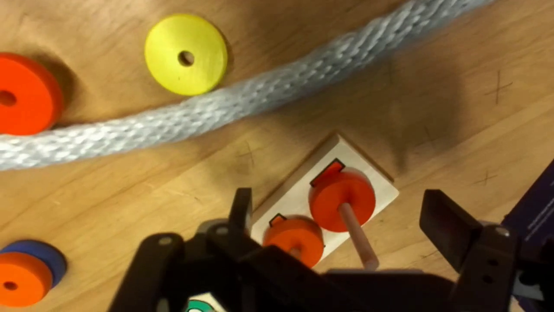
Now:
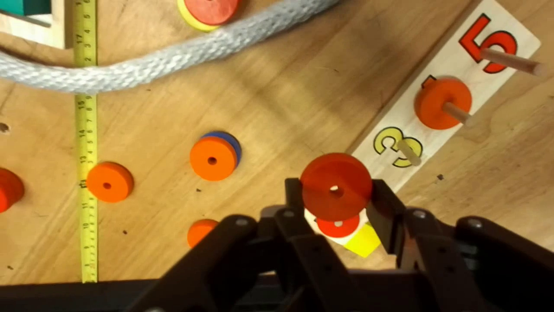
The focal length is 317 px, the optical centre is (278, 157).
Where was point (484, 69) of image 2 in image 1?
hidden
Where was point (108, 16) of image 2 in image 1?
out of view
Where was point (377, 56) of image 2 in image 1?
hidden
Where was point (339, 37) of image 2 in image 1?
[203, 166]
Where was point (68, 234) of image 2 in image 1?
out of view
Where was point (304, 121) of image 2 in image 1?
hidden
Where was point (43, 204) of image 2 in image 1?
out of view
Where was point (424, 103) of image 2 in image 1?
hidden
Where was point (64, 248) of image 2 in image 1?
out of view
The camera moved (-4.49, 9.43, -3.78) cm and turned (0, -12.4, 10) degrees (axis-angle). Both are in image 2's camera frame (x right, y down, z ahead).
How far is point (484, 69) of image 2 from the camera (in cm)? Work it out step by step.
In image 1: hidden, so can't triangulate
Estimated depth ≈ 22.2 cm
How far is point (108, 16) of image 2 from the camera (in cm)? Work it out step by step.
In image 1: out of view, so can't triangulate
Estimated depth ≈ 22.4 cm
